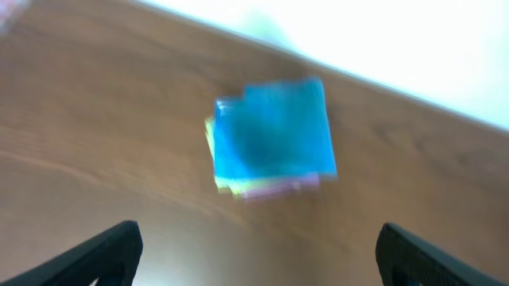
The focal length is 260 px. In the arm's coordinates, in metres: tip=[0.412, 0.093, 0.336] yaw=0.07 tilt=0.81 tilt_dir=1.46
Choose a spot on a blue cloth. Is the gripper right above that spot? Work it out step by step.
Blue cloth: pixel (271, 125)
Going straight down, the gripper lands at: (214, 234)
Error right in the image ≈ 0.062 m
Error up in the image ≈ 0.138 m
Image right, in the arm's axes = (cos(yaw), sin(yaw)) = (cos(0.07), sin(0.07)) = (0.998, 0.070)
Image up, in the arm's axes = (-sin(yaw), cos(yaw)) = (-0.070, 0.998)
Move = error right × image right + error up × image up = 0.062 × (0.998, 0.070) + 0.138 × (-0.070, 0.998) = (0.052, 0.142) m
Goal = tip + move = (0.412, 0.093) + (0.052, 0.142) = (0.464, 0.235) m
Length of the move = √(0.052² + 0.142²) = 0.151 m
Lined up (within 0.02 m)? 0.151 ≥ 0.02, so no
